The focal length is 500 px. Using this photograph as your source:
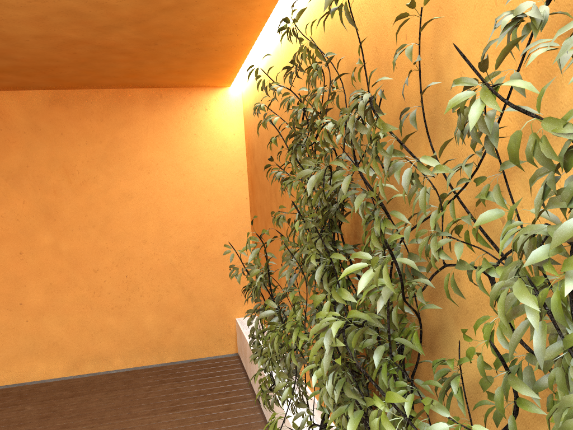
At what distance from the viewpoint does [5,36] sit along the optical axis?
11.1ft

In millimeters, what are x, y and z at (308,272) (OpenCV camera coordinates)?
(66, 177, 1513)

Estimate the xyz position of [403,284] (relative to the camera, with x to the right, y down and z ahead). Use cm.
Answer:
(29, 17, 121)

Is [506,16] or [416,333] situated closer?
[506,16]

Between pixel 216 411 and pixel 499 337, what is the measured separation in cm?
351

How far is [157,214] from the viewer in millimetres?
5395

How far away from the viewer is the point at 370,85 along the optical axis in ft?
6.92

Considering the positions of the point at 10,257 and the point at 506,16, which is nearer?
the point at 506,16

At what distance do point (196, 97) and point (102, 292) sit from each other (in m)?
2.33

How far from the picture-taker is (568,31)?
3.51 feet

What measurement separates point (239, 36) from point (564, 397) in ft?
11.5

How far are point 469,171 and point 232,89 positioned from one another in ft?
15.3

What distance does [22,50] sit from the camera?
3.73 metres

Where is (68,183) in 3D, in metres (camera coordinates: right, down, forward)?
(-2.27, -0.33, 5.18)

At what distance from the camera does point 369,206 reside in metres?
1.66

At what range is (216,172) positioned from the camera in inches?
217

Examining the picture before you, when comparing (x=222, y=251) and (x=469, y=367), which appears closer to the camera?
(x=469, y=367)

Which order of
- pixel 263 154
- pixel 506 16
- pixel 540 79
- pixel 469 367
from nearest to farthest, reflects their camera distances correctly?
pixel 506 16 < pixel 540 79 < pixel 469 367 < pixel 263 154

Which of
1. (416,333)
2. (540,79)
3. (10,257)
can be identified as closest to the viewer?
(540,79)

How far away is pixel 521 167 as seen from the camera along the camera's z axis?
2.95ft

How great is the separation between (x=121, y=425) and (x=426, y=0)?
3.88m

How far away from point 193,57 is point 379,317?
3.52m

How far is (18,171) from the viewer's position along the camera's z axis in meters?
5.06
